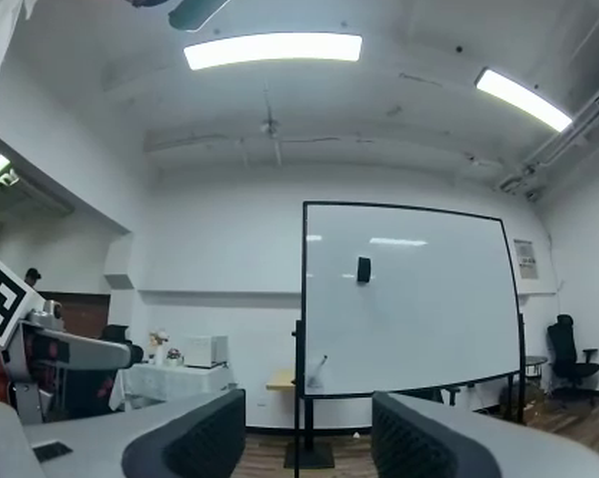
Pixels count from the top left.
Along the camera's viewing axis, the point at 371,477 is 0.91 meters out.
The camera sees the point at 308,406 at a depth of 1.42 meters.
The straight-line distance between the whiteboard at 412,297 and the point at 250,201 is 2.13 meters.
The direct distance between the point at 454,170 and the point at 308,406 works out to 3.33 meters.
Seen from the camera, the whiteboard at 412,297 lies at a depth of 0.89 meters.
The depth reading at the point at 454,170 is 2.61 meters.
